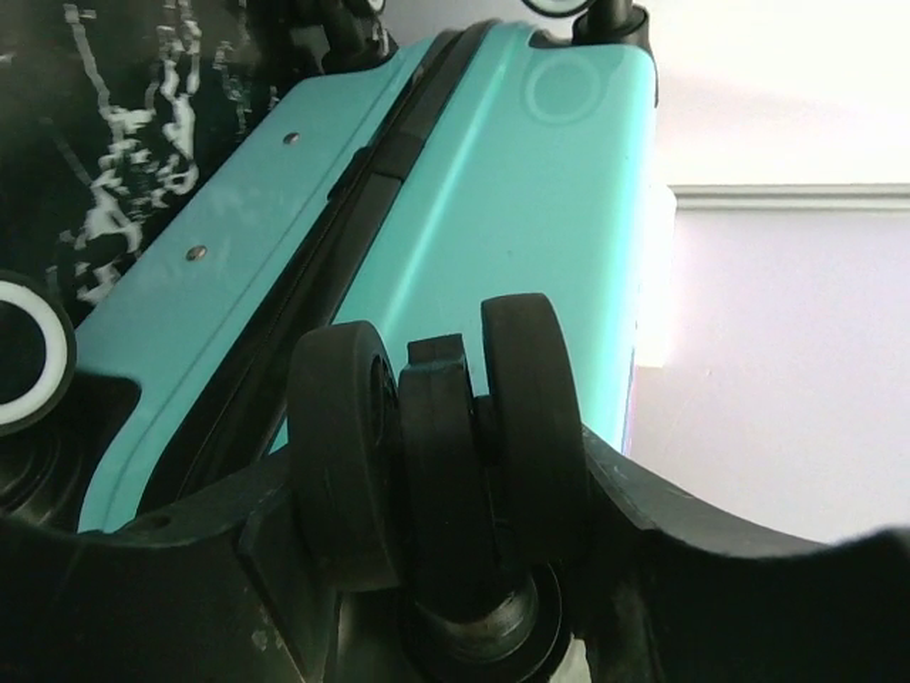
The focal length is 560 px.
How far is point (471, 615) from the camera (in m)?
0.107
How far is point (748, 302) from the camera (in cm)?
78.6
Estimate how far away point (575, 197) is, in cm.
23.2
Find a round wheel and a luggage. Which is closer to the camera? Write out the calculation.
Round wheel: pixel (529, 370), depth ≈ 10.0 cm
Luggage: pixel (428, 184), depth ≈ 24.8 cm
Comparison: 10.0 < 24.8
Closer: round wheel
